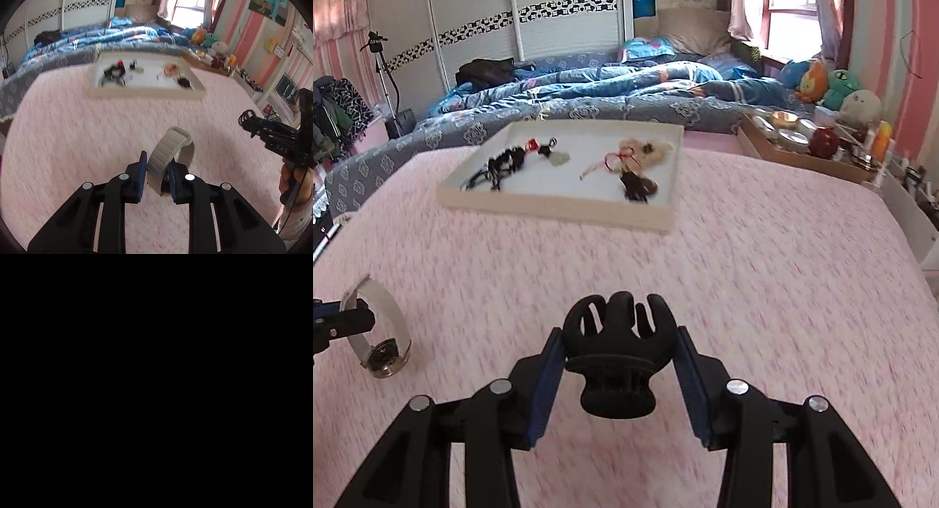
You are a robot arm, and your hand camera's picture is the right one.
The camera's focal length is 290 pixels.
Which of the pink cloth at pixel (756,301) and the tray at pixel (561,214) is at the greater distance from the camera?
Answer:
tray
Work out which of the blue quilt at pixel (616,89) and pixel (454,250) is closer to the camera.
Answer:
pixel (454,250)
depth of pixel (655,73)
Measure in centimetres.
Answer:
115.8
